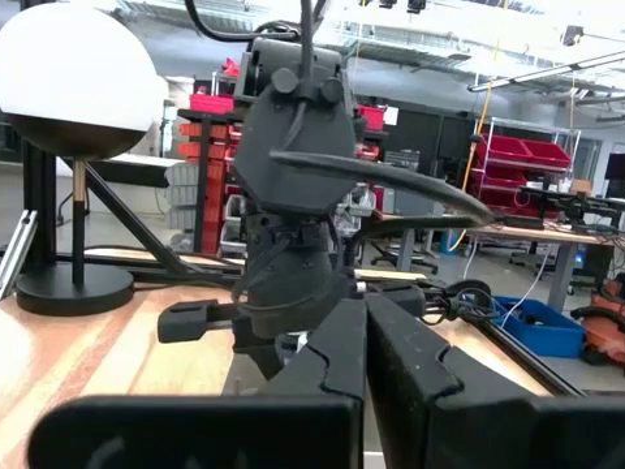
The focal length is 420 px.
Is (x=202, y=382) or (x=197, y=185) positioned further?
(x=197, y=185)

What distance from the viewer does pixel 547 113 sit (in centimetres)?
496.7

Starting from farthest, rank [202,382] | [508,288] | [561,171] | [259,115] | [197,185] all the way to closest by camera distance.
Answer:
[561,171] > [508,288] > [197,185] > [202,382] > [259,115]

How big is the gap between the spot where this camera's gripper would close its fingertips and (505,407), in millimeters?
69

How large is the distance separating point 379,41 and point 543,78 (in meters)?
1.986

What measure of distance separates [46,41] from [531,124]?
5321 millimetres

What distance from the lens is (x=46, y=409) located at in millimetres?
384

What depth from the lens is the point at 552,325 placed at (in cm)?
257.7

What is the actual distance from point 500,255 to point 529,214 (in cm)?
79.2

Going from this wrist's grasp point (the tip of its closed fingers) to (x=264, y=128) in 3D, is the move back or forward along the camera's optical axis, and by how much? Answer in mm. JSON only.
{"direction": "forward", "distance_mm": 102}

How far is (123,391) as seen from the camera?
423 mm

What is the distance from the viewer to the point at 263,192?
0.686 ft

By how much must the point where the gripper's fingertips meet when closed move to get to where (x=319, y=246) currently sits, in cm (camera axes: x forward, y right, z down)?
(15.9, -0.8, -1.1)

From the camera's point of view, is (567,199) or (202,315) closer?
(202,315)

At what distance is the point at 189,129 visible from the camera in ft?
8.165

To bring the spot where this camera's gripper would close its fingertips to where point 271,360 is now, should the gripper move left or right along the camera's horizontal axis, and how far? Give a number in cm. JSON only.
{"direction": "left", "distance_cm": 4.1}

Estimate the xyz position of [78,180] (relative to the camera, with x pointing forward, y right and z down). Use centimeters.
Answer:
(59.8, -32.8, -7.6)

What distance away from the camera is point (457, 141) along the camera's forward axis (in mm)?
3914

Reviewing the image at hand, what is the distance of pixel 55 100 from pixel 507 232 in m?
2.340

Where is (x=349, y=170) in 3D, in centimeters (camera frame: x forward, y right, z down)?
(18.6, 1.6, -2.8)

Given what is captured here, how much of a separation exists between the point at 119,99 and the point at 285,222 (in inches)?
15.22

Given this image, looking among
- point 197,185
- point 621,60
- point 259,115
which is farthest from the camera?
point 621,60

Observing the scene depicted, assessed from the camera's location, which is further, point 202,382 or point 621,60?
point 621,60

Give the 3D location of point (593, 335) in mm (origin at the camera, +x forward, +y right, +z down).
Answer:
(2458, 1675, 602)

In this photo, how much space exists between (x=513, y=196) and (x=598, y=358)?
163.0cm

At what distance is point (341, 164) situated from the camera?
0.609ft

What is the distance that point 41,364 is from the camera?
45.3 centimetres
